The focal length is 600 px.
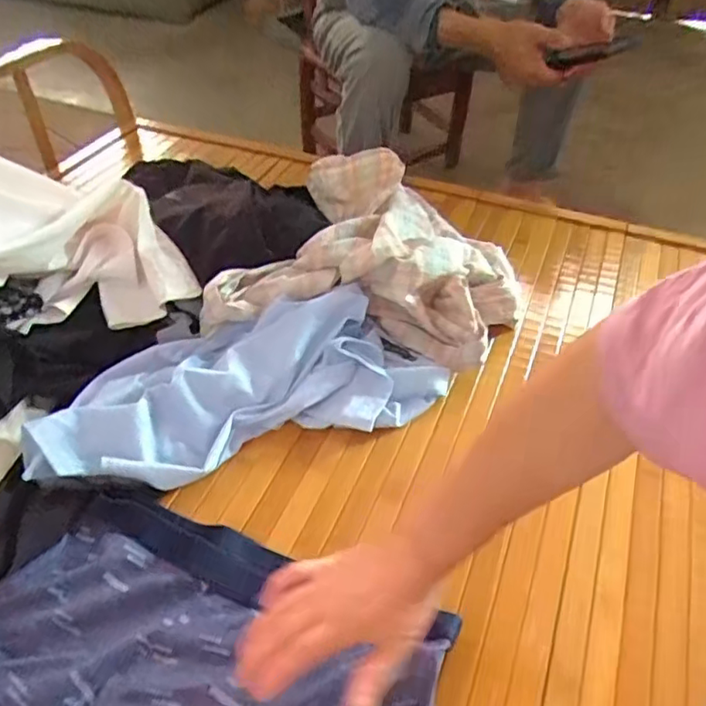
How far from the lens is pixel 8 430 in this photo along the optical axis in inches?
23.51

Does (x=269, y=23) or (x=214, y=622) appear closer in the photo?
(x=214, y=622)

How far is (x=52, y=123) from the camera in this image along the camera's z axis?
1748 millimetres

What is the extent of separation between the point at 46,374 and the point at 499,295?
519 mm

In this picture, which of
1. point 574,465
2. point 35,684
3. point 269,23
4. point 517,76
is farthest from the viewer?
point 269,23

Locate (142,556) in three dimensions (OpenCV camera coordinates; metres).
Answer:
(-0.187, 0.181, 0.542)

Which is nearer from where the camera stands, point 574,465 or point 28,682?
point 574,465

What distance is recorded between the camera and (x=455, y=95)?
1445 millimetres

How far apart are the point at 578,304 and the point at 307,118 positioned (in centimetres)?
86.8

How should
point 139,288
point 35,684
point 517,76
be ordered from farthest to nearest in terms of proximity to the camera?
1. point 517,76
2. point 139,288
3. point 35,684

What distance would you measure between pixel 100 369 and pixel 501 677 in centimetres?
50.2

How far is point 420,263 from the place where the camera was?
0.680 meters

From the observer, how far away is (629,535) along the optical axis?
511 mm

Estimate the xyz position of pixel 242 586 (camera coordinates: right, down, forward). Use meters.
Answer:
(-0.095, 0.202, 0.524)

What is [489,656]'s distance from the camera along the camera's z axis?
0.492 m

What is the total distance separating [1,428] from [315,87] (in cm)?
107.3

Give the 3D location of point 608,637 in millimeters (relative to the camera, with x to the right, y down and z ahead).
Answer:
(213, 236, 499)

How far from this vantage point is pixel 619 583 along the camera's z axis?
0.507m

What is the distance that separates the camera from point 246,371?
2.083ft

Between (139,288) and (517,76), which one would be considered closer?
(139,288)

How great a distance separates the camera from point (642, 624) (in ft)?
1.651

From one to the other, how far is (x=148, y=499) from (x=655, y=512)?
17.88 inches

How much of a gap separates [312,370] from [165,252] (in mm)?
223
